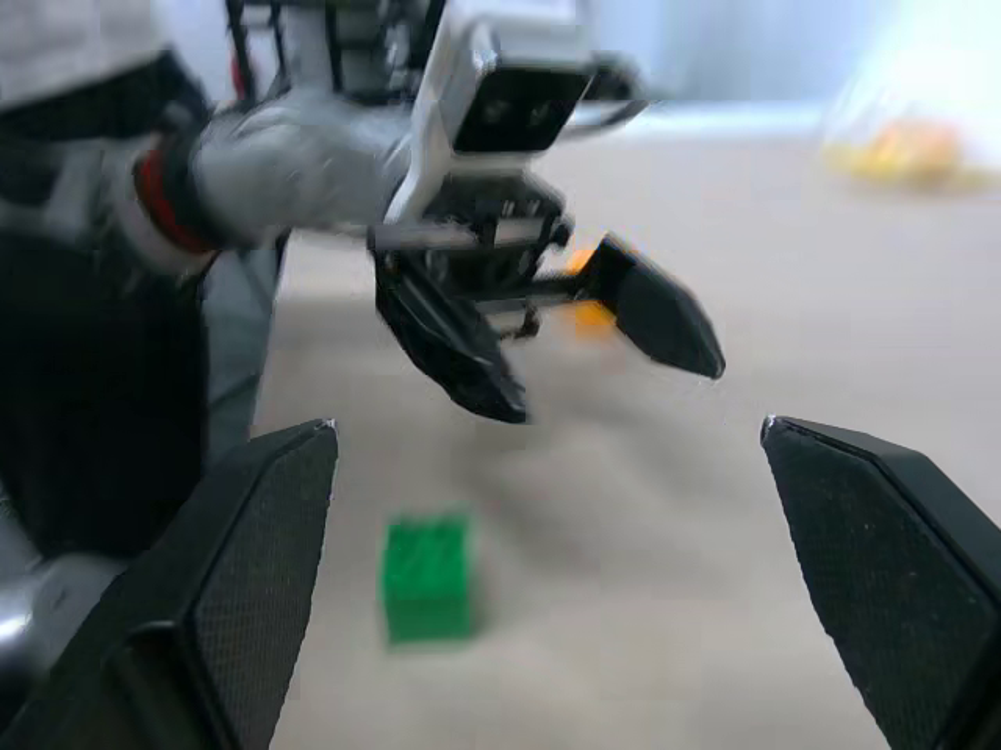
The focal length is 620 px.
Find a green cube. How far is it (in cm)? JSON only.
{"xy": [426, 580], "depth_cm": 19.8}
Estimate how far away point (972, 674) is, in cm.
6.2
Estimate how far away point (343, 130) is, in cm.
27.7
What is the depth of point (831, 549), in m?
0.084
